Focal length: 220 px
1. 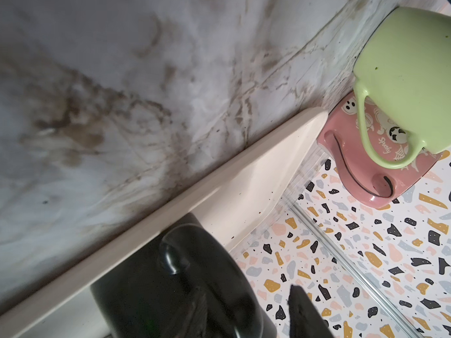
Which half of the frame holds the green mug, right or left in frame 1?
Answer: right
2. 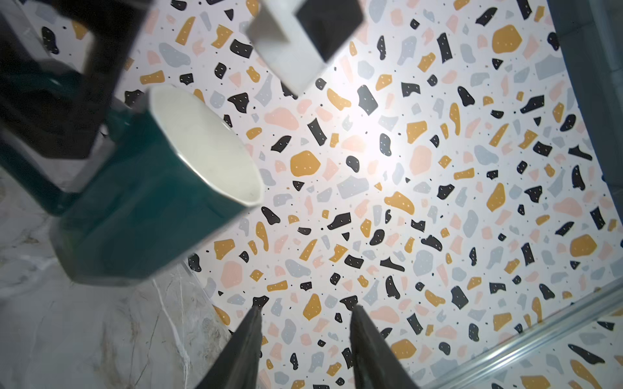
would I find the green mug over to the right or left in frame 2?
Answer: left
